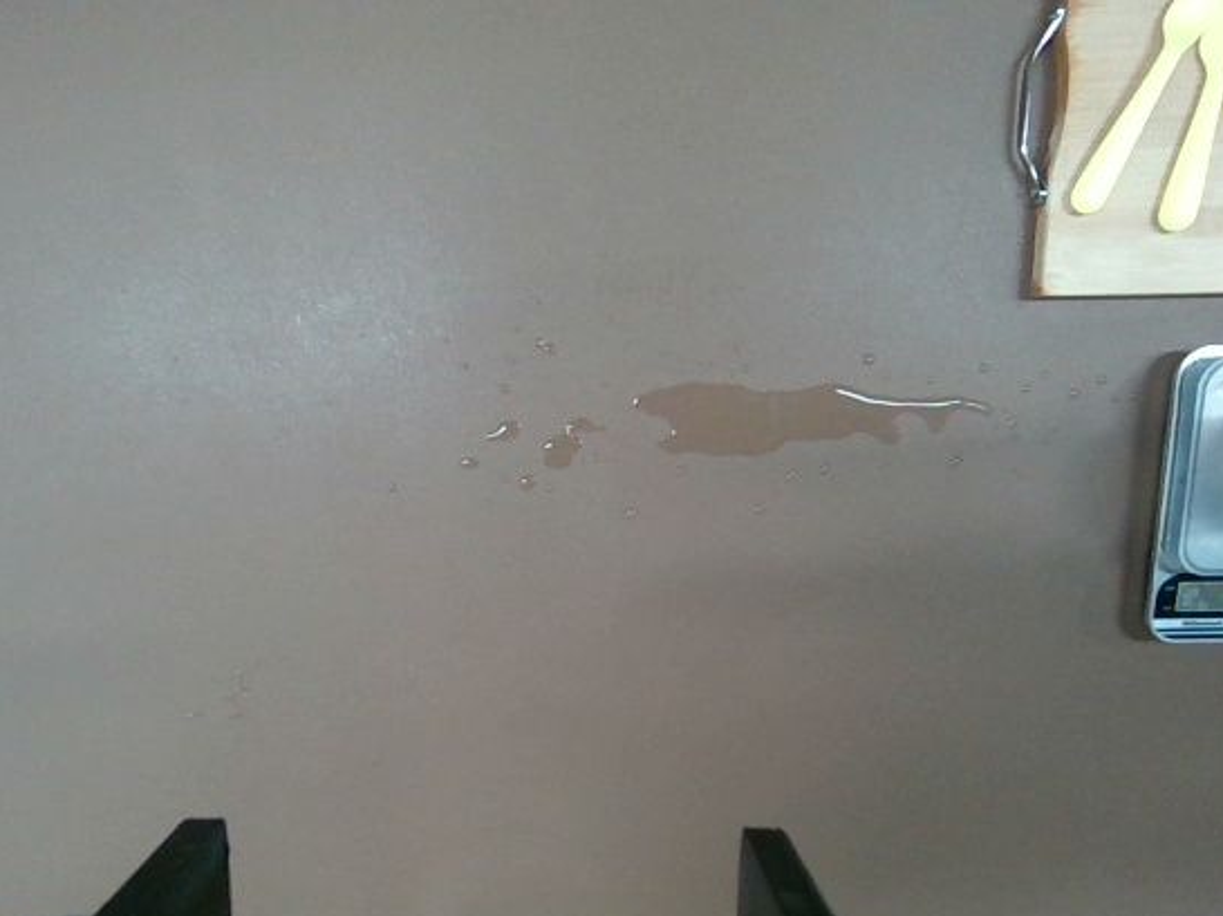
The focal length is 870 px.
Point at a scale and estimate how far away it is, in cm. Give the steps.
Pixel: (1201, 525)
Edge pixels: (1198, 350), (1198, 641)
Size in the image = 641 - 350 = 291 px
Actual size ~ 20.1 cm
Distance = focal length * actual size / size in the image = 870 * 20.1 / 291 = 60.1 cm
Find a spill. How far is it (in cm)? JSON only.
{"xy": [720, 419], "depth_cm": 60.1}
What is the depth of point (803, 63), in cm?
55.3
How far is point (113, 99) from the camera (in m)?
0.567
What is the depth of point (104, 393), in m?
0.607
